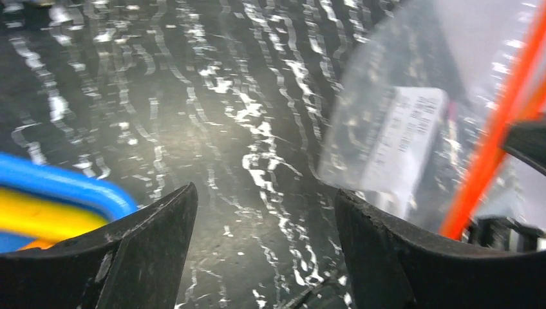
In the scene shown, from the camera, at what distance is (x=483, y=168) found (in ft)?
0.64

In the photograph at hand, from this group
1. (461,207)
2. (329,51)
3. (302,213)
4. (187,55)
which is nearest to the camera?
(461,207)

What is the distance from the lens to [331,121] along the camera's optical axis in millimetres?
449

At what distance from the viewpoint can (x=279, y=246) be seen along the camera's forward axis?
1.280 ft

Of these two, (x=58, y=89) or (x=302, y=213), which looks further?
(x=302, y=213)

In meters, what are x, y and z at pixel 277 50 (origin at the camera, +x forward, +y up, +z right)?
(0.424, 0.163, 0.015)

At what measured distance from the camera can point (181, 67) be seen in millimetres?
365

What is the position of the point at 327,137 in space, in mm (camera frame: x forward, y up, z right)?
(443, 31, 94)

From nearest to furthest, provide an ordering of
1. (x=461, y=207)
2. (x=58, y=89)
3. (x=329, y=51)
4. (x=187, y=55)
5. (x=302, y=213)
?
1. (x=461, y=207)
2. (x=58, y=89)
3. (x=187, y=55)
4. (x=302, y=213)
5. (x=329, y=51)

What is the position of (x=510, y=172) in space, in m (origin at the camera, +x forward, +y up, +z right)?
(0.615, -0.035, 0.542)

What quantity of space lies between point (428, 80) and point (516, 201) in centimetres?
35.0

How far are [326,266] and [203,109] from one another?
28.9 cm

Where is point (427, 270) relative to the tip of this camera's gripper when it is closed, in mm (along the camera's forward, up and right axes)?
(-89, -6, 37)

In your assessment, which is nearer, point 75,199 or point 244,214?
point 75,199

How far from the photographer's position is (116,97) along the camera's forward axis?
1.085 feet

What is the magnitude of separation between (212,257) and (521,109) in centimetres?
33.6

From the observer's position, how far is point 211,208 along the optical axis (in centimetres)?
36.0

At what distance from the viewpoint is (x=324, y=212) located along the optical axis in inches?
16.74

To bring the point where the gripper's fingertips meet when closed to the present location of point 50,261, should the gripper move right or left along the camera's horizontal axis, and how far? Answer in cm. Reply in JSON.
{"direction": "left", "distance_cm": 3.8}

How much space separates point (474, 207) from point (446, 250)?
0.17 m

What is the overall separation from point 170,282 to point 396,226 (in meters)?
0.09

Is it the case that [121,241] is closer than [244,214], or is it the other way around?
[121,241]

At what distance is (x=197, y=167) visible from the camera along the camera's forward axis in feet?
1.18

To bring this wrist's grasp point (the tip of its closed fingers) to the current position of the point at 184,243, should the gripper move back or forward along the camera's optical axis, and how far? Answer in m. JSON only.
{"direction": "back", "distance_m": 0.021}

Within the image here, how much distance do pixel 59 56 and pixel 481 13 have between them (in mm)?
746

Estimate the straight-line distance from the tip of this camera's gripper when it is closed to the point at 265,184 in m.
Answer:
0.24

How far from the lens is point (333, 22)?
0.47 metres
